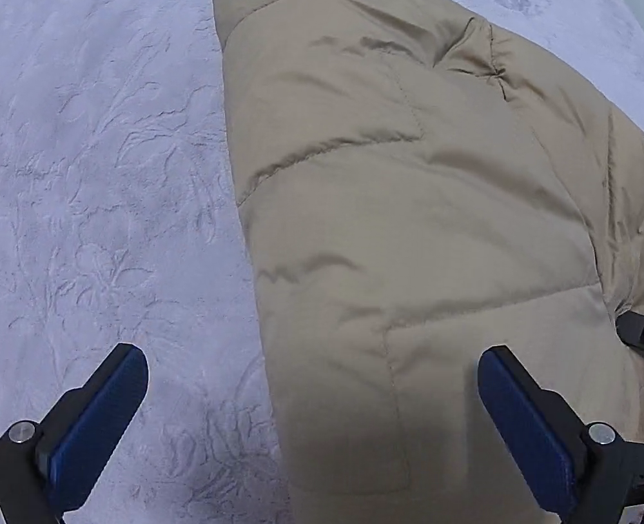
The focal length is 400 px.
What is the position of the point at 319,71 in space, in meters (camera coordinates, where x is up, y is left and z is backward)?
(0.083, 0.001, -0.161)

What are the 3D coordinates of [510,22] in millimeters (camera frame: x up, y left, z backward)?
(255, -209, -341)

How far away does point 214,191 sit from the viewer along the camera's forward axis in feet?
0.785

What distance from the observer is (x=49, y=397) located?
191 millimetres

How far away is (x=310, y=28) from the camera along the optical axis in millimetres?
171

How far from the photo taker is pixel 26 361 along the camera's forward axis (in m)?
0.193

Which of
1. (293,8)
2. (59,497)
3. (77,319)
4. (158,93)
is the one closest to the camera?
(59,497)

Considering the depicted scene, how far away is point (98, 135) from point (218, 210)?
10.5 centimetres

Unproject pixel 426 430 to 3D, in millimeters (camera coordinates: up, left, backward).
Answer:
(-55, -34, -118)

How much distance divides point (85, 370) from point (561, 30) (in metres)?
0.571

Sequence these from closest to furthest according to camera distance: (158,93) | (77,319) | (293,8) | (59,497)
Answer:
(59,497) → (293,8) → (77,319) → (158,93)

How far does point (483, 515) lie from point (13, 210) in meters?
0.312

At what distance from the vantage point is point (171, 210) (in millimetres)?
232

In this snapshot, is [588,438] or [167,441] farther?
[167,441]

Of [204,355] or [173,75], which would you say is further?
[173,75]

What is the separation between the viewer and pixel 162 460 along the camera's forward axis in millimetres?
193

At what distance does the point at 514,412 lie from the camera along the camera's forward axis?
3.44 inches

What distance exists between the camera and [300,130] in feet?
0.503

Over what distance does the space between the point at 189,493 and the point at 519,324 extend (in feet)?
0.623

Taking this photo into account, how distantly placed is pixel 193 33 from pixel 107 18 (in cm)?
8.5

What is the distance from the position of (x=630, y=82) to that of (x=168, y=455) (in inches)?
24.37

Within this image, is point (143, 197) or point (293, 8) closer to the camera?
point (293, 8)

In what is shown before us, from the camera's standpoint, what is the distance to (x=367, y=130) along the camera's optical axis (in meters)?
0.151
